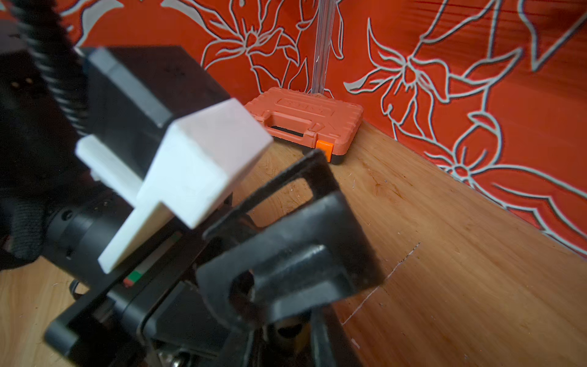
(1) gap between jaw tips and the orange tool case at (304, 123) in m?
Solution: ~0.393 m
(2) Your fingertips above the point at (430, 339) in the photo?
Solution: yes
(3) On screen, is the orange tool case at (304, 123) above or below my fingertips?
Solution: above
